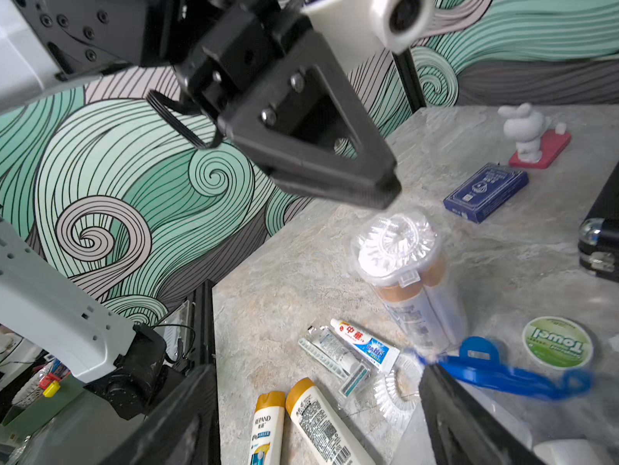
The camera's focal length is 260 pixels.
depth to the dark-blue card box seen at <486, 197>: 366 millimetres
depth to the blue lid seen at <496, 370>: 227 millimetres
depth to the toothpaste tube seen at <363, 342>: 321 millimetres
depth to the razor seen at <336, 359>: 331 millimetres
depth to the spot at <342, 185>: 130 millimetres
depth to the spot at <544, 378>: 213 millimetres
